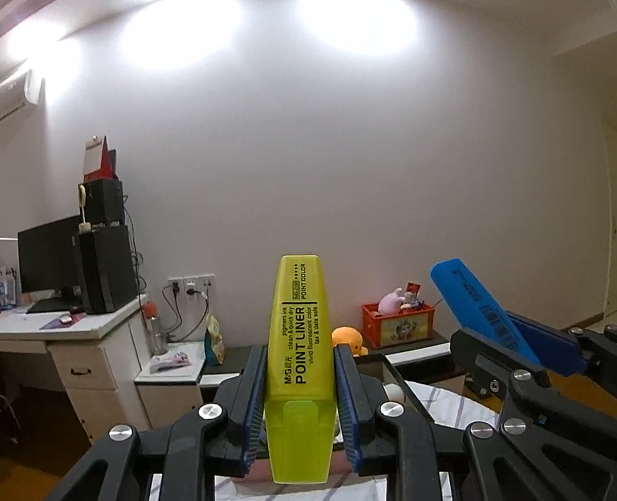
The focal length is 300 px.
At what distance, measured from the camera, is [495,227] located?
5.308 ft

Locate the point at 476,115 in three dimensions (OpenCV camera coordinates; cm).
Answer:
(105.0, -86.8, 154.2)

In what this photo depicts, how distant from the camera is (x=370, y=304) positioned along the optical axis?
1.535 m

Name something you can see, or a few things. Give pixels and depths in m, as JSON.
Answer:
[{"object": "yellow highlighter", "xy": [300, 344], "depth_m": 0.109}, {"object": "blue highlighter", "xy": [480, 310], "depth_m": 0.123}, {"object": "monitor", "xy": [50, 257], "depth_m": 1.131}]

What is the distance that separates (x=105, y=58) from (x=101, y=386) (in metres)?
1.786

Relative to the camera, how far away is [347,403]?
8.2 centimetres

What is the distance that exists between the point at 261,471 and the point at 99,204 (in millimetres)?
1230

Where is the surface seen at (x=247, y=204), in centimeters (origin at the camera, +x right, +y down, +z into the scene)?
(-29.1, -22.5, 141.5)

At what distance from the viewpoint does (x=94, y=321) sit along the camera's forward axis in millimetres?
941

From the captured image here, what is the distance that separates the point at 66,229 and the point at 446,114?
2.150 meters

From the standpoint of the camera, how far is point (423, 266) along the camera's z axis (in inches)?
61.76

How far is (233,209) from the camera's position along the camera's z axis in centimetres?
140.9

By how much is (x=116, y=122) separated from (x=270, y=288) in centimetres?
124.4

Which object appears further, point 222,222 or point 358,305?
point 358,305

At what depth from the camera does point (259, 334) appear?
1.482 meters

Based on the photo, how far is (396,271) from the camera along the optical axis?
154.8 centimetres

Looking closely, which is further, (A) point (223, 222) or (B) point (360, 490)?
(A) point (223, 222)

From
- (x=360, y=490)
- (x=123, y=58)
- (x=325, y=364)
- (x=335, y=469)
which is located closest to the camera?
(x=325, y=364)
